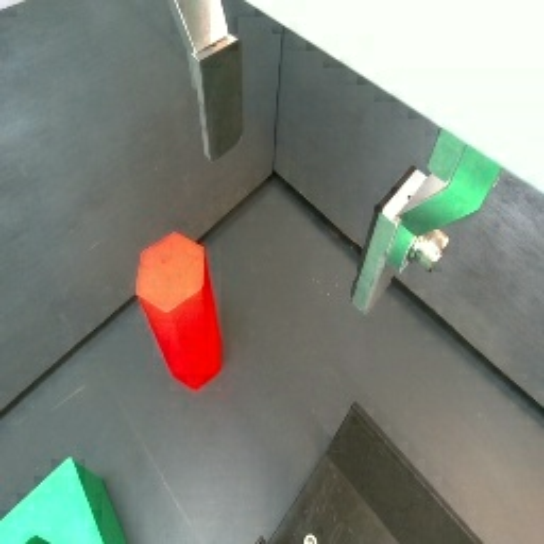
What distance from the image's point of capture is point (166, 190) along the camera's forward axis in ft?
1.114

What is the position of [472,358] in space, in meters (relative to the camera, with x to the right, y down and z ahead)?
(0.191, 0.058, 0.304)

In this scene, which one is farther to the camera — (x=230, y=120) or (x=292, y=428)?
(x=292, y=428)

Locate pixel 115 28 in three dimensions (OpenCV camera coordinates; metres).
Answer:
(-0.131, -0.162, 0.289)

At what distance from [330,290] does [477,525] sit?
0.183 metres

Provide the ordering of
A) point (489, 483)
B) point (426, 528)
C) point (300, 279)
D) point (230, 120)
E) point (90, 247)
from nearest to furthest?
point (230, 120) < point (426, 528) < point (489, 483) < point (90, 247) < point (300, 279)

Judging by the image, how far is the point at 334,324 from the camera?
321mm

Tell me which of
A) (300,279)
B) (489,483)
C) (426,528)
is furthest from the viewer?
(300,279)

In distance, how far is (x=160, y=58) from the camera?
1.032 feet

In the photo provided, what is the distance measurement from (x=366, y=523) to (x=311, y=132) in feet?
0.963

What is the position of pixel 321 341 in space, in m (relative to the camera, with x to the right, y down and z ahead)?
(0.053, 0.047, 0.313)

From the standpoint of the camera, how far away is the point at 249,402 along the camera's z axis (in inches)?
11.30

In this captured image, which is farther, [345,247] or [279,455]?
[345,247]

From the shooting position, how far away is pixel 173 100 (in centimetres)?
33.0

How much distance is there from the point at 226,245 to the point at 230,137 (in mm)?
216

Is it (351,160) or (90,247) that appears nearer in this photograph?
(90,247)

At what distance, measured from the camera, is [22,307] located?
281mm

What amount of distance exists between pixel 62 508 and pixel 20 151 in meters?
0.214

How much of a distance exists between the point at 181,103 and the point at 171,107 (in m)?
0.011

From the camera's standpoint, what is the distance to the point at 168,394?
0.291 m

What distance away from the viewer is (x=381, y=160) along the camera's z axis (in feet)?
1.111

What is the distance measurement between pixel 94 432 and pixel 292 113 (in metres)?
0.318

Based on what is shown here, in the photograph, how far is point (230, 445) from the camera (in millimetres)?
271
